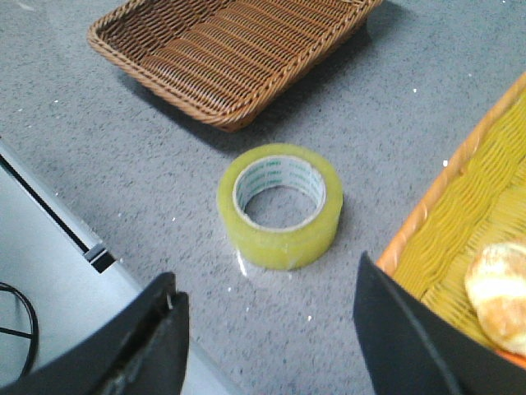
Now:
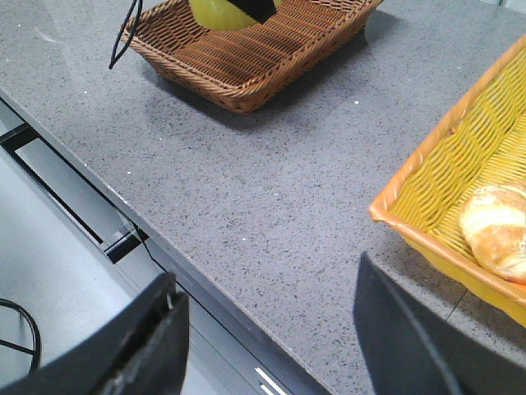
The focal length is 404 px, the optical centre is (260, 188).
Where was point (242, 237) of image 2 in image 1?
[227, 287]
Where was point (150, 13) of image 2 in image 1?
[124, 10]
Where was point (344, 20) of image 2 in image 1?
[344, 23]
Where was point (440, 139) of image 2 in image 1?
[448, 184]
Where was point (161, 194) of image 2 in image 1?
[139, 232]
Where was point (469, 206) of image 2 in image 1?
[478, 269]
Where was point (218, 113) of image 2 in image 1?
[202, 130]
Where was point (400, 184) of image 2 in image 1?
[401, 248]
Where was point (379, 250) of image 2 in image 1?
hidden
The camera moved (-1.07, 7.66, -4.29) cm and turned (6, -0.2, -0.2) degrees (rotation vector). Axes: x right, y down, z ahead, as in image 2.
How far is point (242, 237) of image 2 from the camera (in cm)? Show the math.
Same point in image 1: (227, 287)
Lens distortion: small
With the camera's turn undone = (227, 287) rotated by (-6, 0.2, 0.2) degrees = (227, 333)
Shift in y = 333 - 237 = 96 px
Pixels from centre = 333 - 188 = 145 px
Depth = (focal length * move down - pixels from centre * move ahead) / shift = (404 * 7.66 - 145 * (-4.29)) / 96 = (3094.64 - (-622.05)) / 96 = 3716.69 / 96 = 38.7 cm
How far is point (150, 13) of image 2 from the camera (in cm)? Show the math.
Same point in image 1: (124, 10)
Lens distortion: small
With the camera's turn undone = (124, 10) rotated by (-6, 0.2, 0.2) degrees = (131, 58)
Shift in y = 58 - 13 = 45 px
Pixels from centre = 58 - 188 = -130 px
Depth = (focal length * move down - pixels from centre * move ahead) / shift = (404 * 7.66 - (-130) * (-4.29)) / 45 = (3094.64 - 557.7) / 45 = 2536.94 / 45 = 56.4 cm
